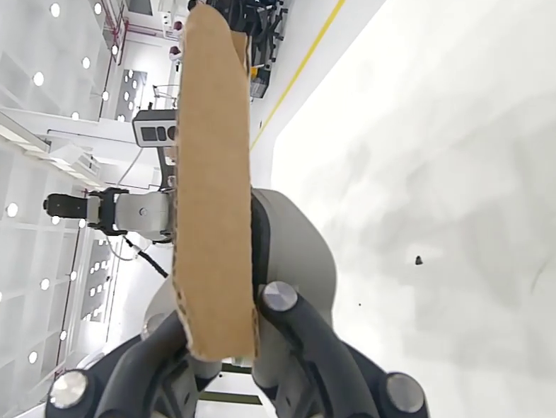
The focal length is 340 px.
1. The carton at (213, 172) — how wide is it in reality?
A) 4.1 centimeters B) 1.9 centimeters
B)
2. depth from camera for the carton at (213, 172)
A) 12.6 centimeters B) 8.5 centimeters
B)
3. Next: overall length of the carton at (213, 172).
A) 17.1 centimeters B) 9.4 centimeters
B)
